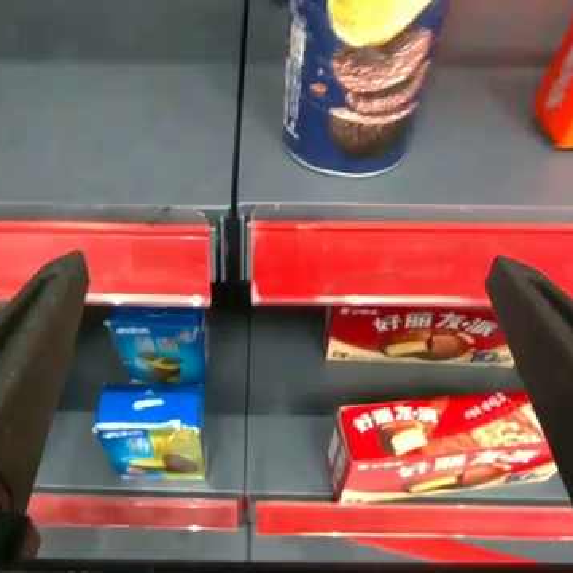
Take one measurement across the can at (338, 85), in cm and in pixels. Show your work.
True size ≈ 6.1 cm
Opposite edges: (287, 83), (422, 89)
Size in pixels = sqrt((422 - 287)^2 + (89 - 83)^2) = 135 px
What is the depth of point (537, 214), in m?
0.24
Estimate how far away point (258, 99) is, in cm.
30.6
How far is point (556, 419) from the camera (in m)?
0.10
